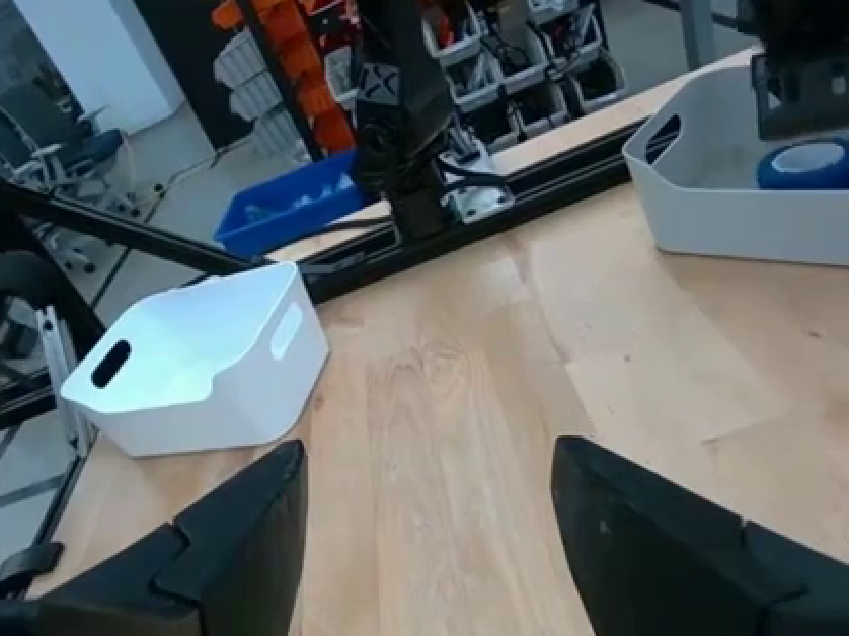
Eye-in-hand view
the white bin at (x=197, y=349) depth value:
0.610 m
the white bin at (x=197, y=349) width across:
0.209 m
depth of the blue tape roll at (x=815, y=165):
0.436 m
